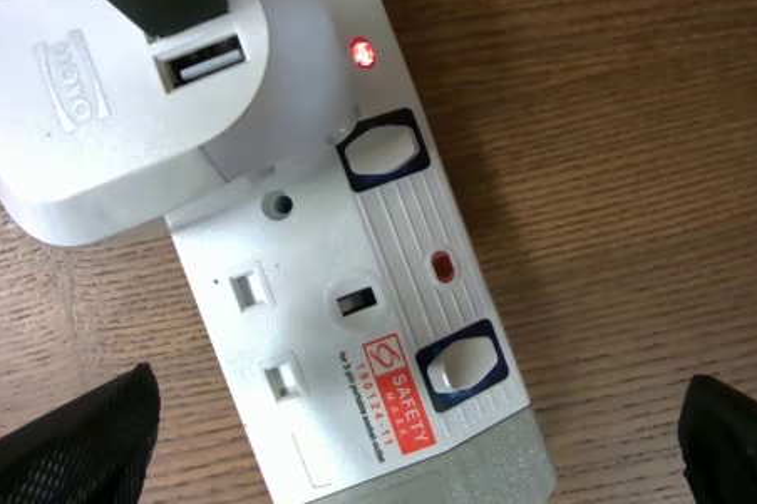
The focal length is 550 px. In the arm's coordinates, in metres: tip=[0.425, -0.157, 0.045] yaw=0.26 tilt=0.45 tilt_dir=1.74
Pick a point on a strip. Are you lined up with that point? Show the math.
Strip: at (392, 270)
Where the gripper would land: (414, 355)
Gap right in the image ≈ -0.005 m
Gap up in the image ≈ 0.020 m
Image right, in the arm's axes = (cos(yaw), sin(yaw)) = (cos(0.26), sin(0.26)) = (0.966, 0.257)
Image up, in the arm's axes = (-sin(yaw), cos(yaw)) = (-0.257, 0.966)
Move = gap right × image right + gap up × image up = -0.005 × (0.966, 0.257) + 0.020 × (-0.257, 0.966) = (-0.010, 0.018) m
Target = tip + move = (0.425, -0.157) + (-0.010, 0.018) = (0.415, -0.139) m
Length of the move = √((-0.010)² + 0.018²) = 0.021 m
Lined up (within 0.02 m)? 0.021 ≥ 0.02, so no
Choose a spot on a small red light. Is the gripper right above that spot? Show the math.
Small red light: at (364, 56)
Where the gripper would land: (414, 355)
Gap right in the image ≈ -0.012 m
Gap up in the image ≈ 0.068 m
Image right, in the arm's axes = (cos(yaw), sin(yaw)) = (cos(0.26), sin(0.26)) = (0.966, 0.257)
Image up, in the arm's axes = (-sin(yaw), cos(yaw)) = (-0.257, 0.966)
Move = gap right × image right + gap up × image up = -0.012 × (0.966, 0.257) + 0.068 × (-0.257, 0.966) = (-0.029, 0.063) m
Target = tip + move = (0.425, -0.157) + (-0.029, 0.063) = (0.396, -0.094) m
Length of the move = √((-0.029)² + 0.063²) = 0.069 m
Lined up (within 0.02 m)? 0.069 ≥ 0.02, so no
